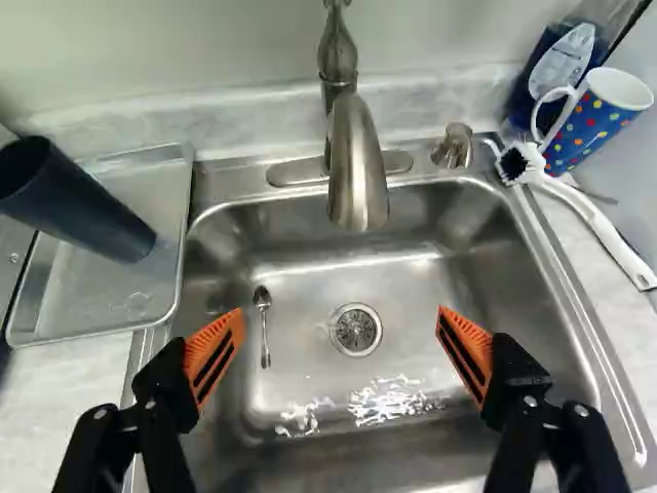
closer: the brush seen at (520, 163) or the faucet seen at (359, 207): the faucet
the drain seen at (356, 329) grip opening: 11.2 cm
Euclidean the drain seen at (356, 329)–the metal tray seen at (76, 293): 47.1 cm
